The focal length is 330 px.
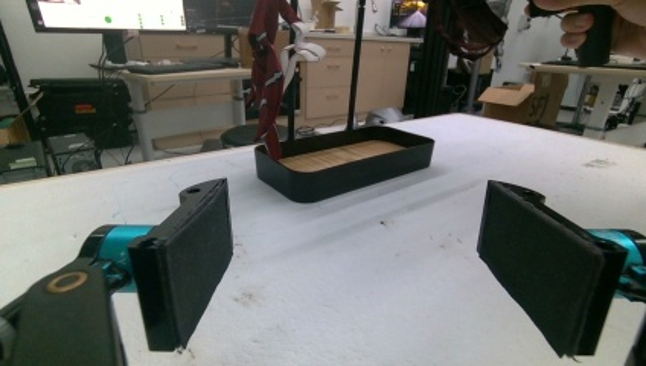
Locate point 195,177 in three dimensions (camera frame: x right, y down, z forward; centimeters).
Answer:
(-13.2, -0.4, 34.4)

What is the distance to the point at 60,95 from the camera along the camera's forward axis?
220.3 cm

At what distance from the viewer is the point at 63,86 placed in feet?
7.166

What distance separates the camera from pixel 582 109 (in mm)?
3299

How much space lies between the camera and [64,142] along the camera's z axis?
1.456 meters

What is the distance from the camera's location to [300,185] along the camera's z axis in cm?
29.0

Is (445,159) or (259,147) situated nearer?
(259,147)

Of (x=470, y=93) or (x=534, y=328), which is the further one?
(x=470, y=93)

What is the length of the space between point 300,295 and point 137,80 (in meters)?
1.379

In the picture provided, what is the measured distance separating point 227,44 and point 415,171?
1.939 m

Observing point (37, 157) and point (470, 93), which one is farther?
point (470, 93)

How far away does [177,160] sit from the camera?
0.387 metres

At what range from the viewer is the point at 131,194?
0.995 feet

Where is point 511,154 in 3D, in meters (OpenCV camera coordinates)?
(0.260, -0.037, 0.452)

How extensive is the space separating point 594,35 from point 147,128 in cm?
178.4

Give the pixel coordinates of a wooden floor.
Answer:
(338, 156)

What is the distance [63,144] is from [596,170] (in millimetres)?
1812

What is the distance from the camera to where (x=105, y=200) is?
288mm
